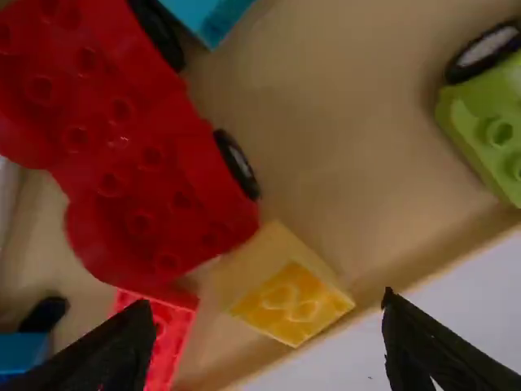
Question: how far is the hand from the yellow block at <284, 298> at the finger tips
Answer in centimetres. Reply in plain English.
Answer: From the end effector fingertips to the yellow block at <284, 298> it is 1.9 cm.

